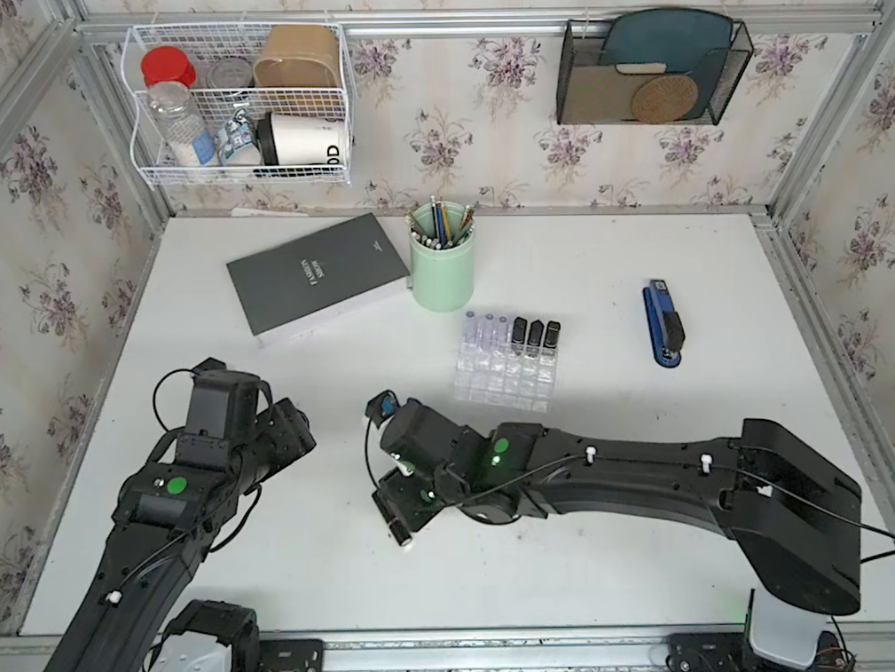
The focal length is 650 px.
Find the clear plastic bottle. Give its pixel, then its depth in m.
(176, 110), 0.858 m
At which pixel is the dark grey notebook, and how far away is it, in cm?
(276, 285), 107.3 cm
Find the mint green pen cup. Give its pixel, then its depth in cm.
(442, 241), 95.0 cm
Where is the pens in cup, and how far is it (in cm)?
(438, 233), 104.4 cm
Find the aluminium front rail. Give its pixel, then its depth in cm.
(589, 670), 76.1 cm
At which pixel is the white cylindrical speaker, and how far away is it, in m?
(283, 140), 0.948 m
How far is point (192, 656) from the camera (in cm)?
60.8
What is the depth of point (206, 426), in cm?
58.9
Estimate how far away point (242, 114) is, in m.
0.95
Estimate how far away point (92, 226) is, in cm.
105.2
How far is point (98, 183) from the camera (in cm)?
106.1
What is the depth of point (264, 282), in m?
1.07
